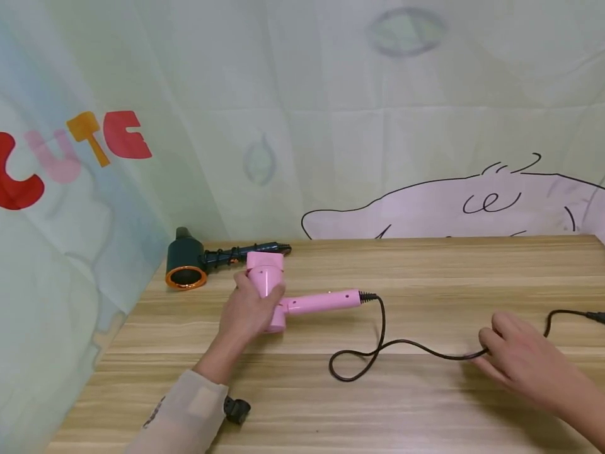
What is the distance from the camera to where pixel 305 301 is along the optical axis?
1.694ft

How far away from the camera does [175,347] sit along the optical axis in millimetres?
552

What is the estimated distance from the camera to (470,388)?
0.451 meters

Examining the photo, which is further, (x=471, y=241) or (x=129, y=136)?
(x=471, y=241)

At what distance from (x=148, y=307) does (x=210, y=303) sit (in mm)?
123

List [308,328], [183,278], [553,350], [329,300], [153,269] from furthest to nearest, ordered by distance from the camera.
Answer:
1. [153,269]
2. [183,278]
3. [308,328]
4. [329,300]
5. [553,350]

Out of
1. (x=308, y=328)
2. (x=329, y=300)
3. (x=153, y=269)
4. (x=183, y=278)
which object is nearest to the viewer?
(x=329, y=300)

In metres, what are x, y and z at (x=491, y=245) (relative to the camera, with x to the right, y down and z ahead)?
(0.430, 0.047, 0.672)

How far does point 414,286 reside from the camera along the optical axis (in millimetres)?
611

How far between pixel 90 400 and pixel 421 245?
26.81 inches

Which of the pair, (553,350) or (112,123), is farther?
(112,123)

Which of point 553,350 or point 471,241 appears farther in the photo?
point 471,241

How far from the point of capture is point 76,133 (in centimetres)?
50.3

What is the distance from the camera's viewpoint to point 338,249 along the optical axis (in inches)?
27.88

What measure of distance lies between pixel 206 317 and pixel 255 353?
0.130 metres

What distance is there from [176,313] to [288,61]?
0.533m

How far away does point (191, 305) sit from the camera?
0.623 metres

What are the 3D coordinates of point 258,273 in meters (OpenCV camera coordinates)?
(-0.077, 0.090, 0.546)

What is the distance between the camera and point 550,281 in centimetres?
58.1

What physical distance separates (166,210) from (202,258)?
5.73 inches

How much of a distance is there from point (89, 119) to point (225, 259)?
1.160 feet

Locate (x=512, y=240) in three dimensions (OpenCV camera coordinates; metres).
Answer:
(0.482, 0.036, 0.675)

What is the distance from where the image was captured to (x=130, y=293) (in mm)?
623
